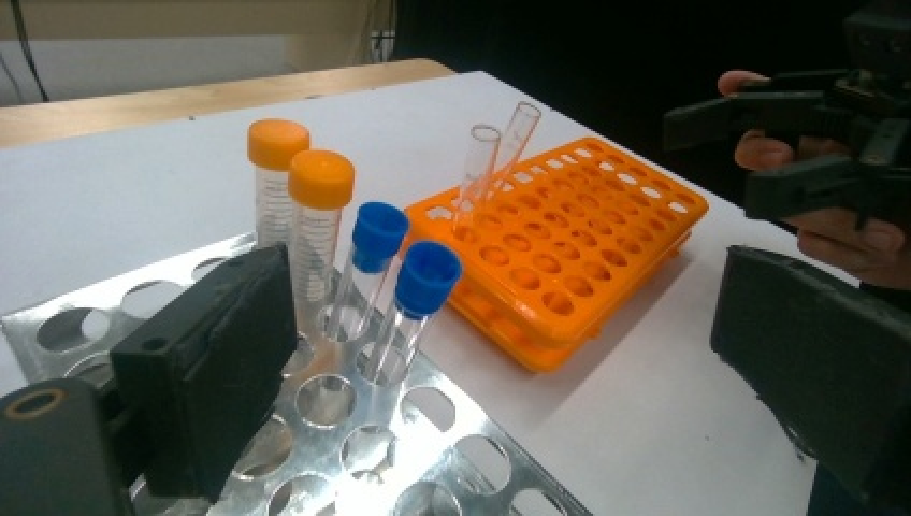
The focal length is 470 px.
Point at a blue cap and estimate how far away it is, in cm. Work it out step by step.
Position in the image: (381, 226)
Endpoints: (380, 203), (380, 271)
Size in the image = 271 - 203 = 68 px
Actual size: about 2.2 cm
Distance = focal length * actual size / size in the image = 470 * 2.2 / 68 = 15.2 cm
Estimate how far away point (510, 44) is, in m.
1.333
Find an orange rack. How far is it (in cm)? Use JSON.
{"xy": [587, 220], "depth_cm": 31.7}
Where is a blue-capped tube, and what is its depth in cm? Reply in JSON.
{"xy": [430, 265], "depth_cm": 13.2}
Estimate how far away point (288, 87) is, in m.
0.529
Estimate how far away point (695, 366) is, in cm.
30.2
